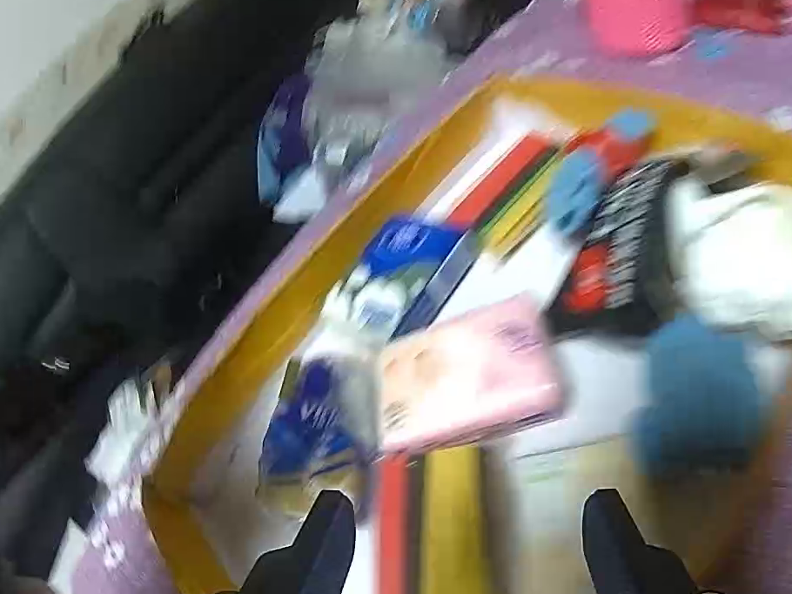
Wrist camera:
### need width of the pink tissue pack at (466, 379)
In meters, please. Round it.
0.07 m

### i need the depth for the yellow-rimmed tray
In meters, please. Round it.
0.17 m

